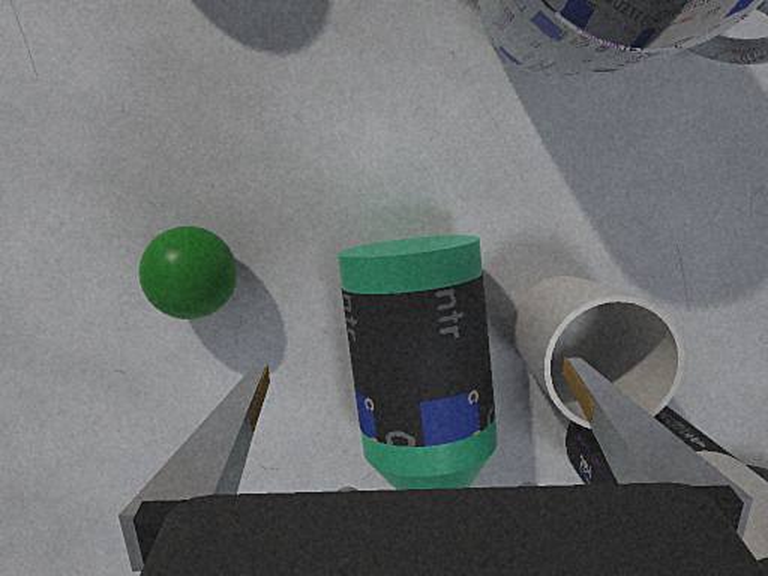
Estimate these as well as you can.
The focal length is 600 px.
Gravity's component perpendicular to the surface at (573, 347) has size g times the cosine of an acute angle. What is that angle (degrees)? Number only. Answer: 0
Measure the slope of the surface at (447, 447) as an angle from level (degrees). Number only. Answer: 11
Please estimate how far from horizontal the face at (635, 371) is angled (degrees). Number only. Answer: 88
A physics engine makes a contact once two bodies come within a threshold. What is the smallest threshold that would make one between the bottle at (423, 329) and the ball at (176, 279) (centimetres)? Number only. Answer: 4.8
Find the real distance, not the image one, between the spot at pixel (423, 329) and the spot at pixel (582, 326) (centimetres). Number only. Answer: 10.1
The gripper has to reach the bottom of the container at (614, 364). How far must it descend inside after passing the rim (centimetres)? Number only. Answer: 6.0
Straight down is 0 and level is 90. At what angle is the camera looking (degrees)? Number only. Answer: 10
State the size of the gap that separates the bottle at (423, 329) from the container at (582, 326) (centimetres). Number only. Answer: 1.6
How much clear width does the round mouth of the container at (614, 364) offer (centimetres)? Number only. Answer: 5.1
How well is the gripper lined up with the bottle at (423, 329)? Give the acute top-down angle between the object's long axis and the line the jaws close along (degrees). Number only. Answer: 85
